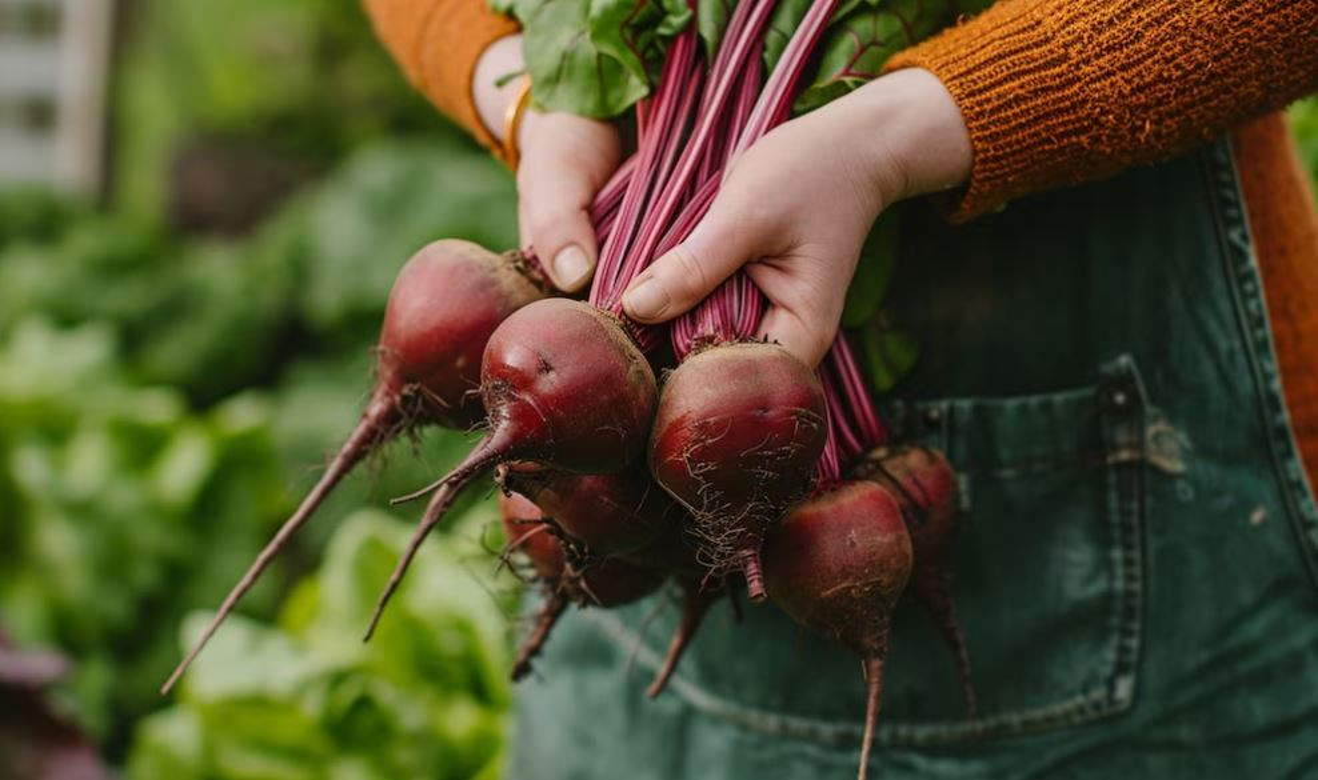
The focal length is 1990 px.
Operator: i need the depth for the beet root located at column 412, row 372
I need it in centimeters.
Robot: 87.6
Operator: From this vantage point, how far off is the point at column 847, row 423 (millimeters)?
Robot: 889
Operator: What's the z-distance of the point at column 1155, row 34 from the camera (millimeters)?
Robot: 810
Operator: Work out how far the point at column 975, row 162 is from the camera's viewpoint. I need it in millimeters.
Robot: 834
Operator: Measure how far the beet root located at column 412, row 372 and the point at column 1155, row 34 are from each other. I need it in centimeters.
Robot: 34.6
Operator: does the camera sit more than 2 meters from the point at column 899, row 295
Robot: No
